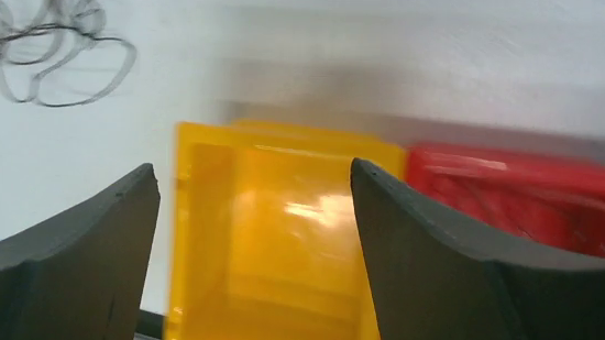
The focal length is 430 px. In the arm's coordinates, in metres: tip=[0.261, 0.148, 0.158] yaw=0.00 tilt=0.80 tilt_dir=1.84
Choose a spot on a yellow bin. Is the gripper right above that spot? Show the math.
Yellow bin: pixel (271, 297)
Where the gripper would land: (294, 137)
Offset right in the picture ≈ -0.033 m
Offset up in the picture ≈ -0.132 m
Picture right, in the arm's axes = (cos(yaw), sin(yaw)) = (cos(0.00), sin(0.00)) = (1.000, 0.000)
Picture up, in the arm's axes = (-sin(yaw), cos(yaw)) = (0.000, 1.000)
Move = offset right · picture right + offset up · picture up = -0.033 · (1.000, 0.000) + (-0.132) · (0.000, 1.000) = (-0.033, -0.132) m
New position = tip + move = (0.261, 0.148) + (-0.033, -0.132) = (0.228, 0.016) m
Length of the move = √((-0.033)² + (-0.132)²) = 0.136 m
Lined up (within 0.02 m)? 0.136 ≥ 0.02, so no
